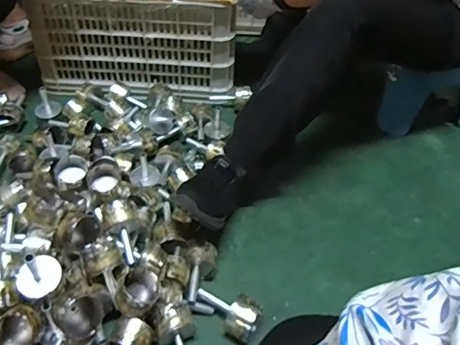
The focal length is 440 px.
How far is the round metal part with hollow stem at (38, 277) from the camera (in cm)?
62.4
